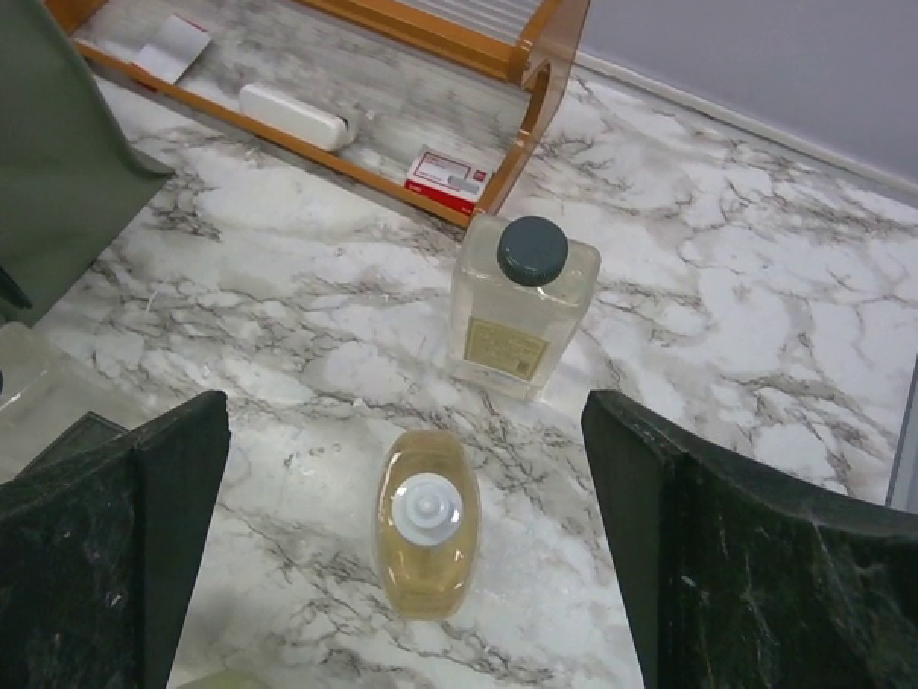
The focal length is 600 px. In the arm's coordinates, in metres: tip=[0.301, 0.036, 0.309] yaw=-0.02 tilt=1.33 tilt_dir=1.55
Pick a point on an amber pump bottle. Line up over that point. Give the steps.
Amber pump bottle: at (429, 523)
Spot straight below the gripper: (415, 487)
Offset right in the picture ~ 0.005 m
Offset up in the picture ~ -0.015 m
Picture right, in the arm's axes = (cos(yaw), sin(yaw)) = (cos(-0.02), sin(-0.02)) = (1.000, -0.020)
Picture up, in the arm's axes = (-sin(yaw), cos(yaw)) = (0.020, 1.000)
Move = offset right * picture right + offset up * picture up = 0.005 * (1.000, -0.020) + (-0.015) * (0.020, 1.000) = (0.005, -0.015) m
New position = tip + move = (0.301, 0.036) + (0.005, -0.015) = (0.306, 0.021) m
Distance to move = sqrt(0.005**2 + (-0.015)**2) = 0.016 m
Lined up already (within 0.02 m)? 0.016 < 0.02, so yes
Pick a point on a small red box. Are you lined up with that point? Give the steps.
Small red box: at (446, 177)
Spot straight below the gripper: (415, 487)
Offset right in the picture ~ 0.022 m
Offset up in the picture ~ 0.289 m
Picture right, in the arm's axes = (cos(yaw), sin(yaw)) = (cos(-0.02), sin(-0.02)) = (1.000, -0.020)
Picture up, in the arm's axes = (-sin(yaw), cos(yaw)) = (0.020, 1.000)
Move = offset right * picture right + offset up * picture up = 0.022 * (1.000, -0.020) + 0.289 * (0.020, 1.000) = (0.028, 0.289) m
New position = tip + move = (0.301, 0.036) + (0.028, 0.289) = (0.329, 0.325) m
Distance to move = sqrt(0.028**2 + 0.289**2) = 0.290 m
Lined up (within 0.02 m)? 0.290 >= 0.02, so no
